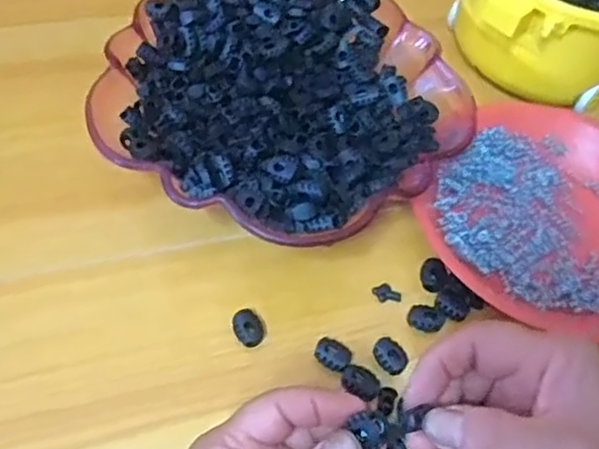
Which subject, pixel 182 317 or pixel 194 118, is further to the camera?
pixel 194 118

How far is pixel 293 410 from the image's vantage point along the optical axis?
0.289m

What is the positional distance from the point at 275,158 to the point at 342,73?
0.389 feet

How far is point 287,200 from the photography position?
39.1 cm

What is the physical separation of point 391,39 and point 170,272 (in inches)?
9.74

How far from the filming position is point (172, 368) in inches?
15.14

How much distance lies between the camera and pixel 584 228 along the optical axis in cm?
46.5

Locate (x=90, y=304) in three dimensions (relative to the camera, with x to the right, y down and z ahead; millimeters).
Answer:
(-129, 49, 398)

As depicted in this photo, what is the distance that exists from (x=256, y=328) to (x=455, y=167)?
0.618 ft

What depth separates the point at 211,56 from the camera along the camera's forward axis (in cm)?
46.9

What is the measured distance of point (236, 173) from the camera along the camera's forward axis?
0.414 metres

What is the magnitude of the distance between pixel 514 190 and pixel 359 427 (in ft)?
0.859

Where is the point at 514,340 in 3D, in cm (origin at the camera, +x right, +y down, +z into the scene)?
(8.8, 4.7, 26.7)

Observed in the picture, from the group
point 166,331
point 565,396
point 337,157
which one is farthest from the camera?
point 337,157

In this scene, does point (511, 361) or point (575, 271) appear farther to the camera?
point (575, 271)

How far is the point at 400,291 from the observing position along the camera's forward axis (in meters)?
0.424

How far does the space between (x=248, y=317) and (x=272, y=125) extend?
137 millimetres

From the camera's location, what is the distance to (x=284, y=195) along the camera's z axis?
1.289ft

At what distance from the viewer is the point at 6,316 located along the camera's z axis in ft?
1.250

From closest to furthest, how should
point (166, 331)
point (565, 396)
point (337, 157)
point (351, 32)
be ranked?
point (565, 396)
point (166, 331)
point (337, 157)
point (351, 32)

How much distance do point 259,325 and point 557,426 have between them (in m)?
0.188

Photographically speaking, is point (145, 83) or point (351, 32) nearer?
point (145, 83)

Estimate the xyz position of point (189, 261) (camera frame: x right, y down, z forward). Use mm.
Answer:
(-73, 24, 426)
